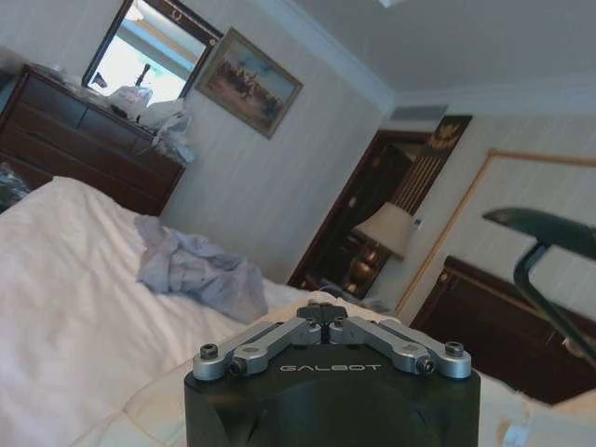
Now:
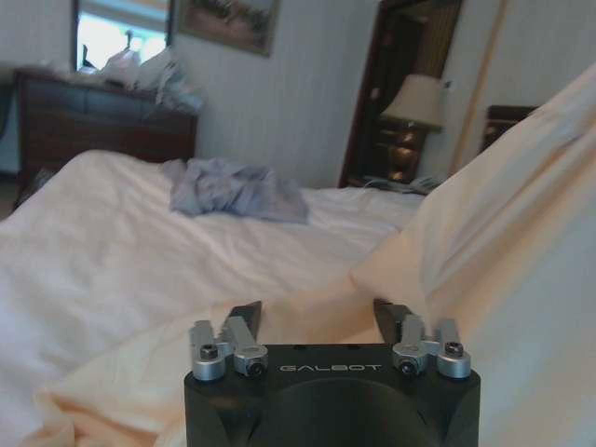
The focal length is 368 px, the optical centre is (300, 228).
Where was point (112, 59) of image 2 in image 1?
[124, 88]
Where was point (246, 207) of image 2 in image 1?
[211, 297]
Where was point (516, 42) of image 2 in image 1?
[482, 211]
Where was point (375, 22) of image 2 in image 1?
[370, 144]
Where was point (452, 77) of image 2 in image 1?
[422, 218]
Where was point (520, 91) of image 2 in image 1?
[476, 253]
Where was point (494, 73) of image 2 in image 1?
[459, 229]
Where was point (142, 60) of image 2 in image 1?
[152, 99]
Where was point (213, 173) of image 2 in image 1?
[190, 250]
